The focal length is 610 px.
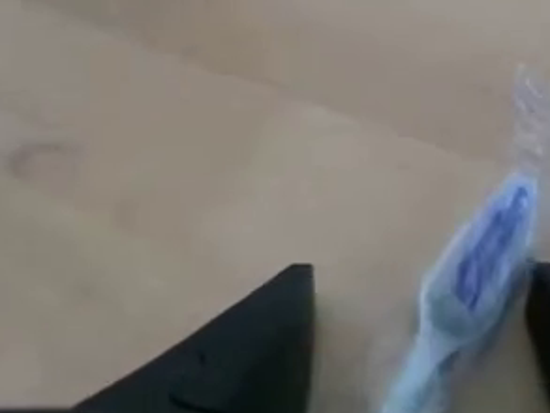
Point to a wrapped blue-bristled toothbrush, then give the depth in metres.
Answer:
[483,265], 0.107 metres

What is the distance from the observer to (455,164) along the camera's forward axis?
12.2 cm

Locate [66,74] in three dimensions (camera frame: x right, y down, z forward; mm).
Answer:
(-49, -32, 153)

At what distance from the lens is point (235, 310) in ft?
0.282

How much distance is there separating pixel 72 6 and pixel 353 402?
12.7 centimetres

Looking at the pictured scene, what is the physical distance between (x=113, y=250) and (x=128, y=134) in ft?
0.096

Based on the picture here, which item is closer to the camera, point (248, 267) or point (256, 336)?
point (256, 336)

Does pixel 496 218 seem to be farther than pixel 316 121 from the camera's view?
No

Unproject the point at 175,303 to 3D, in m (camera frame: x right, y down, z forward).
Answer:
(-0.017, 0.017, 0.114)

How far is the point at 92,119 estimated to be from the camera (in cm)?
14.3

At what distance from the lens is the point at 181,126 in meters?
0.138

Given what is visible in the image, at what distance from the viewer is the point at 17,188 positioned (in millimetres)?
135

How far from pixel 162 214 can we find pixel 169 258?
0.033 ft

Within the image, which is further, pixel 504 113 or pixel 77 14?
pixel 77 14

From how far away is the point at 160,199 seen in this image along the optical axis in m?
0.128

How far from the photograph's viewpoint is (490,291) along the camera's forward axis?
0.105 meters

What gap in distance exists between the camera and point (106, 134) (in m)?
0.140
